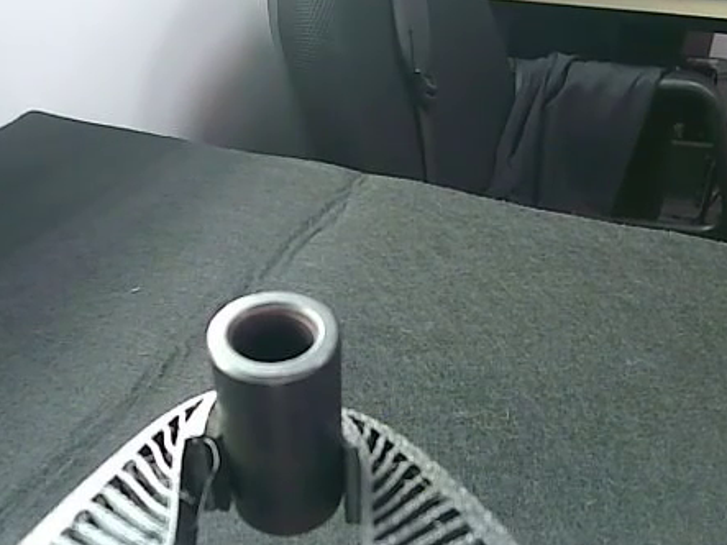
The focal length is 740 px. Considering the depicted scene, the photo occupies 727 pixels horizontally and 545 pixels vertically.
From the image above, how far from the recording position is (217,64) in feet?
2.541

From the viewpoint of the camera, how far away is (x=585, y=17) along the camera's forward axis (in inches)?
40.53

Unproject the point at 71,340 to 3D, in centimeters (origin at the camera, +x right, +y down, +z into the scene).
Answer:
(-14.2, 3.3, 35.2)

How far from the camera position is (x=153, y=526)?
0.095m

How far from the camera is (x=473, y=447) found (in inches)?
11.59

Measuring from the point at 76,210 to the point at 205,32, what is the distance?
0.351 meters

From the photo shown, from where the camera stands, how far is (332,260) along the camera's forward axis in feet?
1.340

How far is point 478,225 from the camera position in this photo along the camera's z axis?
17.09 inches

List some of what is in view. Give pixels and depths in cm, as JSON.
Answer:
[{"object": "dark sleeve", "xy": [274, 406], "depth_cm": 10.5}]

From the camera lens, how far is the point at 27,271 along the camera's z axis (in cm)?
40.3

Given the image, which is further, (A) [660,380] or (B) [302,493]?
(A) [660,380]

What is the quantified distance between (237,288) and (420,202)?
0.435ft

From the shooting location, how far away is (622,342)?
344 mm

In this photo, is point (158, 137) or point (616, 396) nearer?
point (616, 396)

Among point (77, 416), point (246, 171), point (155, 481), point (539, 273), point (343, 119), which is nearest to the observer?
point (155, 481)

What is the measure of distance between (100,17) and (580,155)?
0.616 metres

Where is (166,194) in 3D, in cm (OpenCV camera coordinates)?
(-12.7, -5.1, 47.4)

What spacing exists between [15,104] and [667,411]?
0.507 metres
